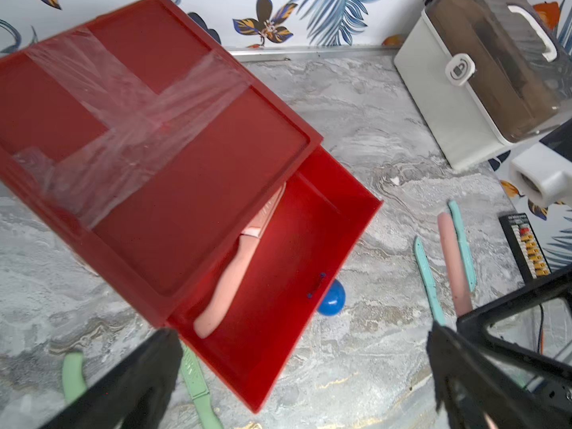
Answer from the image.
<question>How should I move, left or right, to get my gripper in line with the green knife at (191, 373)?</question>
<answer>Hmm, left.</answer>
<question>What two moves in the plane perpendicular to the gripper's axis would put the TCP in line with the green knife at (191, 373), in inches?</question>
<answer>Shift 5.6 in left and 9.8 in down.</answer>
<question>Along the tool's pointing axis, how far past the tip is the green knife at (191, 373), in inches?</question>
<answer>5.5 in.</answer>
